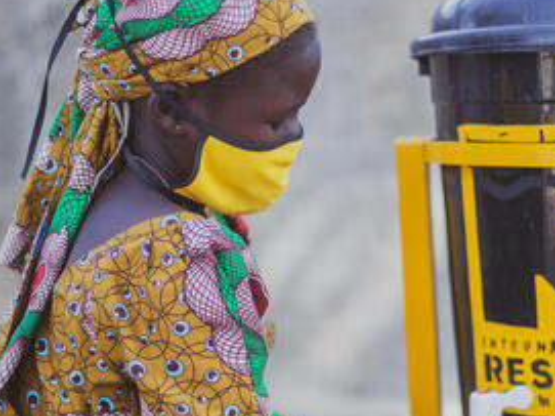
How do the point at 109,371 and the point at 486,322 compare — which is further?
the point at 486,322

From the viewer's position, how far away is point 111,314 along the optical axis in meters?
1.58

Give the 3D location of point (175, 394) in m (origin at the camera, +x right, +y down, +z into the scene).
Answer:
(-0.12, 0.22, 1.56)

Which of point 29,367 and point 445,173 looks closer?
point 29,367

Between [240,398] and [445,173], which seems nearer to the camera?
[240,398]

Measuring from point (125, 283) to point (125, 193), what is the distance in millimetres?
149

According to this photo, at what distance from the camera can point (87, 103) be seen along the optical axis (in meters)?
1.81

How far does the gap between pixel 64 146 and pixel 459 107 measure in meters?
0.59

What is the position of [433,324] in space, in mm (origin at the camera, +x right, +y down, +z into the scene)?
(263, 197, 2202)

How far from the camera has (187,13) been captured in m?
1.60

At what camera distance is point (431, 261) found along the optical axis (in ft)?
7.19

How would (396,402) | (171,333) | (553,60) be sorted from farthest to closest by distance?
(396,402)
(553,60)
(171,333)

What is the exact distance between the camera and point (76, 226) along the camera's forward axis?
5.57 ft

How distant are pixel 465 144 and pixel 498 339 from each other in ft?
0.98

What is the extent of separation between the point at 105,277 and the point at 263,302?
233 mm

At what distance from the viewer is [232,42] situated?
162 centimetres

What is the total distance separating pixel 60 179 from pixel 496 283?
66 centimetres

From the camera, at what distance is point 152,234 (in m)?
1.60

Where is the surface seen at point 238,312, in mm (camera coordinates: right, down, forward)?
(-48, 130, 1636)

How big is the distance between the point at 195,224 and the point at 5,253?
0.39m

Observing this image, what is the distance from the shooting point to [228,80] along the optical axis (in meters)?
1.66

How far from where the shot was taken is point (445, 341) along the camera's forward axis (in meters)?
3.26

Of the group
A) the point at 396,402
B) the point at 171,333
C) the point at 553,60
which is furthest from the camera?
the point at 396,402
